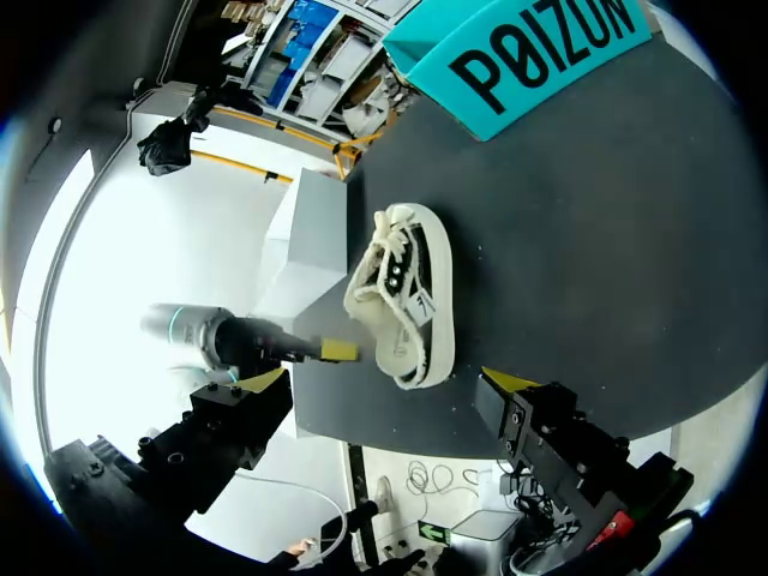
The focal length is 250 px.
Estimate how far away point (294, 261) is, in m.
0.490
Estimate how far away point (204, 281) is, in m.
1.367
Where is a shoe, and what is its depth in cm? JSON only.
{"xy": [379, 501], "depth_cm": 121.0}
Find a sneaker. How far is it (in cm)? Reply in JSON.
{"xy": [399, 294], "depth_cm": 28.6}
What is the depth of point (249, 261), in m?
1.597
